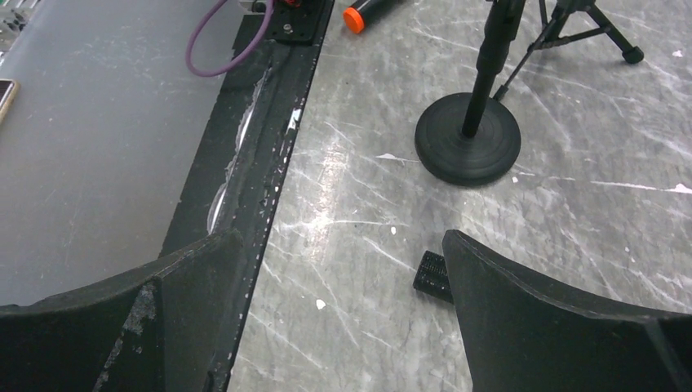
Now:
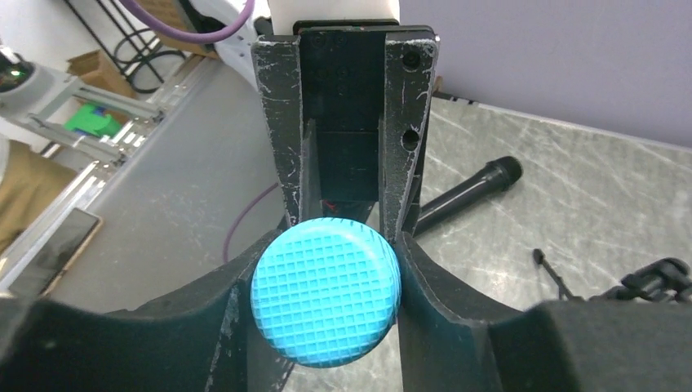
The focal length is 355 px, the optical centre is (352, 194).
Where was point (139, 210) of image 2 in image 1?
[62, 65]
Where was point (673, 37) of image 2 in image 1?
out of view
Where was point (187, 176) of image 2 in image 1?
[112, 21]
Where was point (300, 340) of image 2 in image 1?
moved
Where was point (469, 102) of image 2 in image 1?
out of view
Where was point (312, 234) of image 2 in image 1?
moved
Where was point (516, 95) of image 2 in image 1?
out of view
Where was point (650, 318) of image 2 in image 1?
on the gripper
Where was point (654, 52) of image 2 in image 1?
out of view
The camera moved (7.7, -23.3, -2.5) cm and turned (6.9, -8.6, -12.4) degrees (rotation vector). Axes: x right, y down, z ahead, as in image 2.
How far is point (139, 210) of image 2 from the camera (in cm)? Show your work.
Match in image 1: (62, 65)
Lens distortion: small
Corrected for the turn = (62, 65) rotated by (-6.9, 8.6, 12.4) degrees = (175, 75)
Shift in y = 75 − 210 = -135 px
Pixels from centre = 75 − 194 = -119 px
Depth = (focal length × move down − pixels from centre × move ahead) / shift = (355 × (-23.3) − (-119) × (-2.5)) / (-135) = (-8271.5 − 297.5) / (-135) = -8569 / (-135) = 63.5 cm
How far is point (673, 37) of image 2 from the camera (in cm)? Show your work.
Match in image 1: out of view, so can't triangulate
Estimated depth ≈ 45.1 cm
